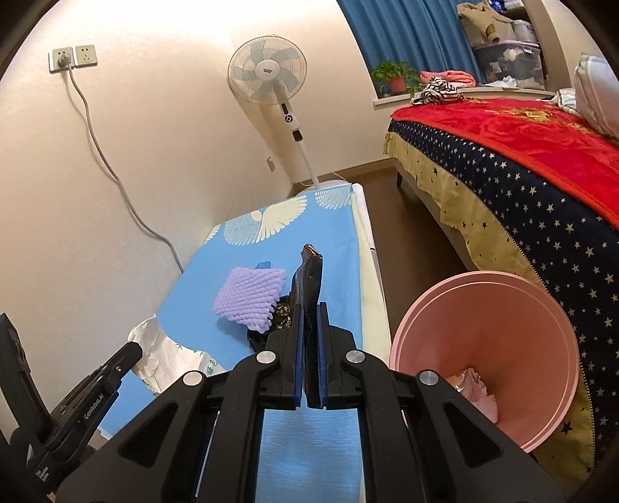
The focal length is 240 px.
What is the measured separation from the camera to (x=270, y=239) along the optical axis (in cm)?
54.4

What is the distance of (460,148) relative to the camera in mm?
380

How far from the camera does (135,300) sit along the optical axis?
0.407 meters

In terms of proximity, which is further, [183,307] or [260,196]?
[260,196]

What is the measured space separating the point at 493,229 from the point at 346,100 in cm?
138.5

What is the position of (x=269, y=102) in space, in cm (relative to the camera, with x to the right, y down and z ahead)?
(-23.0, -88.4, 117.5)

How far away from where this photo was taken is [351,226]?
1.432 feet

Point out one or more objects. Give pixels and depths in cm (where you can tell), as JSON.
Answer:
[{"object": "starred cover", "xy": [522, 186]}, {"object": "cable", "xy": [108, 163]}, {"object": "black packet", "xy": [310, 279], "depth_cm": 11.9}, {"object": "pink bin", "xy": [503, 310], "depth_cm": 25.4}]

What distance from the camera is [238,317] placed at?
0.947 feet

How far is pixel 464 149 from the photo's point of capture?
36.9 cm

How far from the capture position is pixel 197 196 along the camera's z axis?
2.253 feet

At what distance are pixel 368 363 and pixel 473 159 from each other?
0.445 metres

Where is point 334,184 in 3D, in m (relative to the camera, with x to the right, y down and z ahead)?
(0.161, -0.439, 1.457)

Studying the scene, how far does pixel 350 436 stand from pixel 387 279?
718 millimetres

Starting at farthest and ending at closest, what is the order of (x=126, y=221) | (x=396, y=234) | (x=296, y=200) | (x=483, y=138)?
(x=396, y=234), (x=296, y=200), (x=126, y=221), (x=483, y=138)

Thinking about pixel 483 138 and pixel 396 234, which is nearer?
pixel 483 138

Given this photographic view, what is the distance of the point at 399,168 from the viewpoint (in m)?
1.072

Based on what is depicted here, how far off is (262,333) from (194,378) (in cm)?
20.9
